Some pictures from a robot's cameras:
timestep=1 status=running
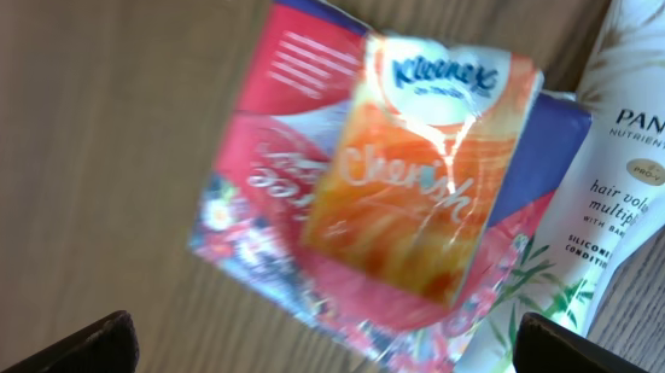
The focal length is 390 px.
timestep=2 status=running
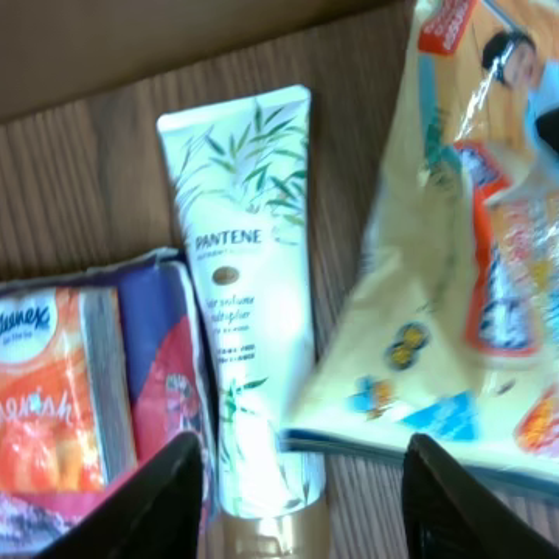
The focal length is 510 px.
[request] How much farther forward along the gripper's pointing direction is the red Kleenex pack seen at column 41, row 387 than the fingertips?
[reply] 8.6 cm.
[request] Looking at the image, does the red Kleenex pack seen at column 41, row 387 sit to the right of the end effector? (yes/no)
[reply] No.
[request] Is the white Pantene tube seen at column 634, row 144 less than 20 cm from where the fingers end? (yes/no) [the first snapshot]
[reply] Yes.
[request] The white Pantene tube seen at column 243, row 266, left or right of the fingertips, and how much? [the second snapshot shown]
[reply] Left by 2.5 cm.
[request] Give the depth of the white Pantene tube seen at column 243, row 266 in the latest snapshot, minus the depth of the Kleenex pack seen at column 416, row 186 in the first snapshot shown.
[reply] 8.7 cm.
